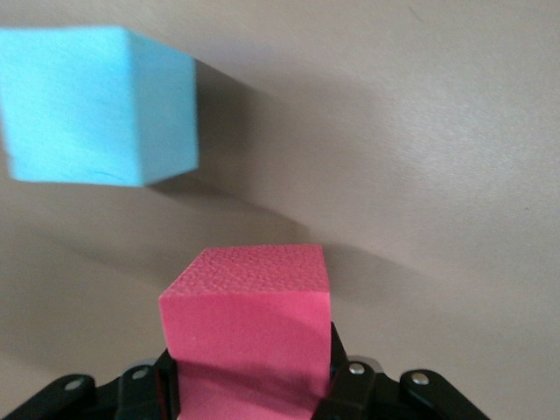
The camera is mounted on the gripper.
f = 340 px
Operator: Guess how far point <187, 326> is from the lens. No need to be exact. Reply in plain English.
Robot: The range from the camera to point <187, 326> is 4 in.
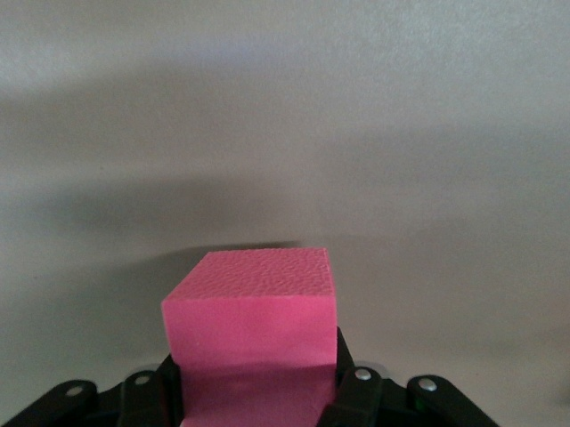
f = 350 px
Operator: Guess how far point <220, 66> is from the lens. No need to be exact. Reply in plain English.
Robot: The range from the camera to point <220, 66> is 7 in.
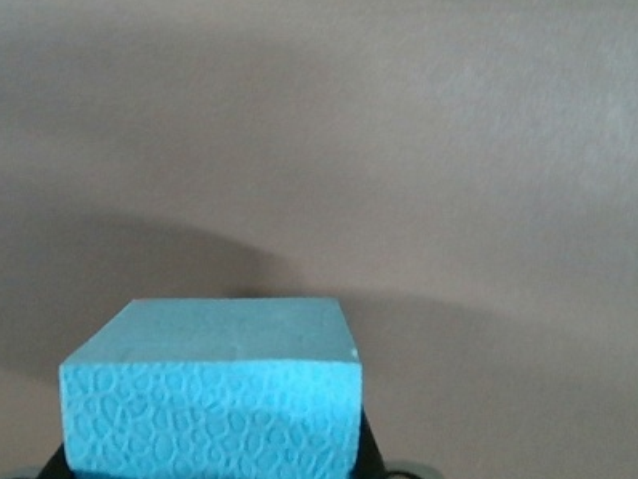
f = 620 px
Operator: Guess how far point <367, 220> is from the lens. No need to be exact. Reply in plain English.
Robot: The range from the camera to point <367, 220> is 8 in.
